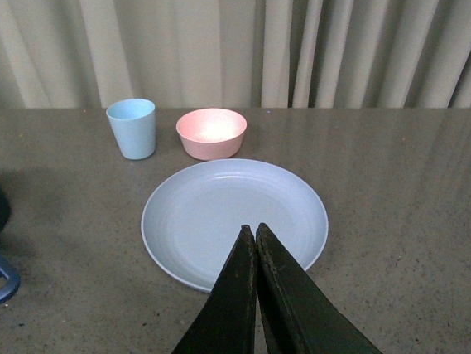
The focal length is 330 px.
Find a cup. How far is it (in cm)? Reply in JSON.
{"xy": [136, 133], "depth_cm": 52.2}
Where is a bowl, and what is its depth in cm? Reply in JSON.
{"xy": [211, 132], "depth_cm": 61.4}
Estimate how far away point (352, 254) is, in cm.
38.5
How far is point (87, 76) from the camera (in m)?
0.730
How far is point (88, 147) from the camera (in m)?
0.595
